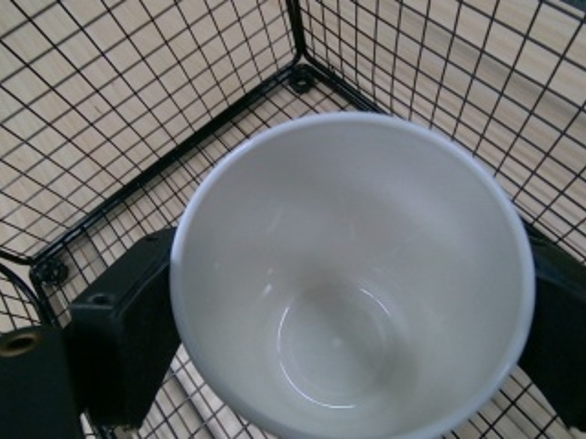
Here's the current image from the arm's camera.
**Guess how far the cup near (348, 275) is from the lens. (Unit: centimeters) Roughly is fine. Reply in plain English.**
The cup near (348, 275) has a depth from the camera of 12 centimetres.

